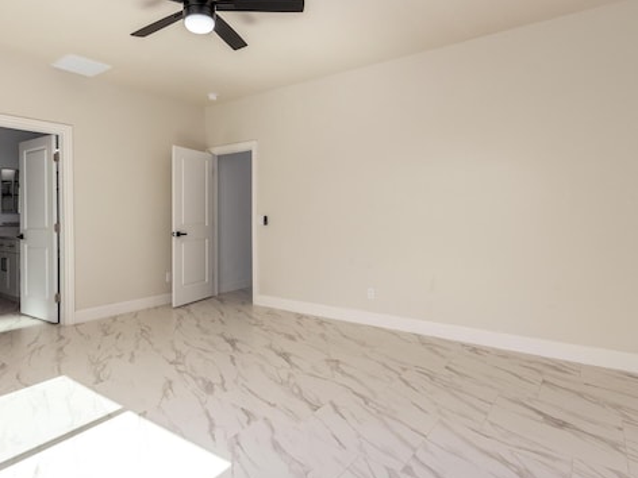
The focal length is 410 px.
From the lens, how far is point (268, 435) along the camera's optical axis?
6.94 feet

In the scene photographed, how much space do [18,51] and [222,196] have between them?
114 inches

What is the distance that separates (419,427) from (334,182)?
271 centimetres

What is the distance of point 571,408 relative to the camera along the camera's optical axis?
257 cm

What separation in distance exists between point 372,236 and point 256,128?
203 cm

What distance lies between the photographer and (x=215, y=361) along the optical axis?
3132mm

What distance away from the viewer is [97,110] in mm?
4184

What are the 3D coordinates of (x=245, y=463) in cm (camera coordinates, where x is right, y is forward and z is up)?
(-34, 187, -102)

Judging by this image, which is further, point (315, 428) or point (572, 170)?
point (572, 170)

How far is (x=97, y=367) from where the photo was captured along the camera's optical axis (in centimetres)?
293

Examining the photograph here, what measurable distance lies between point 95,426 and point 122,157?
126 inches

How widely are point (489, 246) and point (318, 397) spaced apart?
200cm

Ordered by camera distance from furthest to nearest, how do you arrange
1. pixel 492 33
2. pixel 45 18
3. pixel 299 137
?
pixel 299 137
pixel 492 33
pixel 45 18

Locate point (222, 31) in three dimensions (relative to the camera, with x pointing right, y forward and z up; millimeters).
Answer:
(-643, 2589, 1375)

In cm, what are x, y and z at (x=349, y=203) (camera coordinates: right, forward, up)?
(31, 433, 38)

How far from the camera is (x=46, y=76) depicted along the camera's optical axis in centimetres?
371

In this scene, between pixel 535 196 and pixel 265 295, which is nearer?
pixel 535 196

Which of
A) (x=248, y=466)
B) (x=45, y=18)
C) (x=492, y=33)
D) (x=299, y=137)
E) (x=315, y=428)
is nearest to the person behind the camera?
(x=248, y=466)

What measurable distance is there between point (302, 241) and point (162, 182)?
1915 mm

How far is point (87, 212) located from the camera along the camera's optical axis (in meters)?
4.17

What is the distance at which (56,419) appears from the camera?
218 cm

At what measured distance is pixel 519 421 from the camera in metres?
2.39

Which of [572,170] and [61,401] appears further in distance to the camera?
[572,170]
